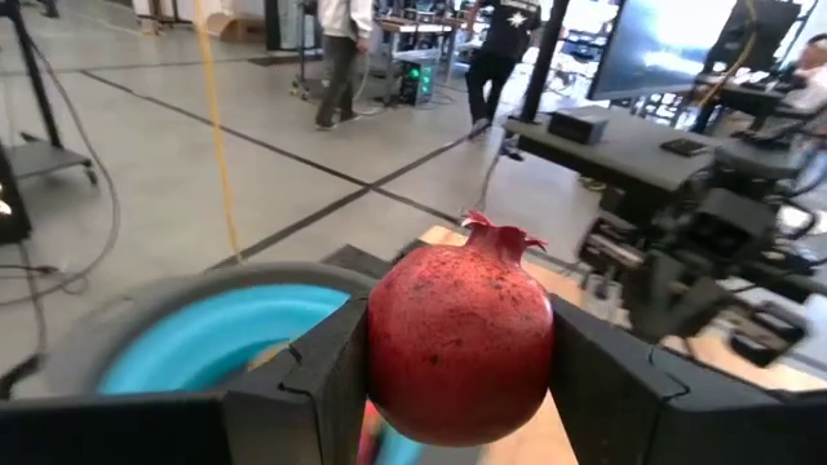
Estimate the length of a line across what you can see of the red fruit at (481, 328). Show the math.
True span ≈ 4.0 cm
Opposite edges: (369, 330), (551, 328)
Span in the image = √((551 - 369)² + (330 - 328)²) = 182 px
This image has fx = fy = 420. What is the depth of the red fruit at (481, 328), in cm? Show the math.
Distance from the camera = focal length × true span / span in the image = 420 × 4.0 / 182 = 9.2 cm
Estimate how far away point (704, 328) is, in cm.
35.6
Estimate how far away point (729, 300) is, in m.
0.339
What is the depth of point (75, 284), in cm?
172.8
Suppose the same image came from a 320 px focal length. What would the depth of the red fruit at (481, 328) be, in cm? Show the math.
Distance from the camera = focal length × true span / span in the image = 320 × 4.0 / 182 = 7.0 cm
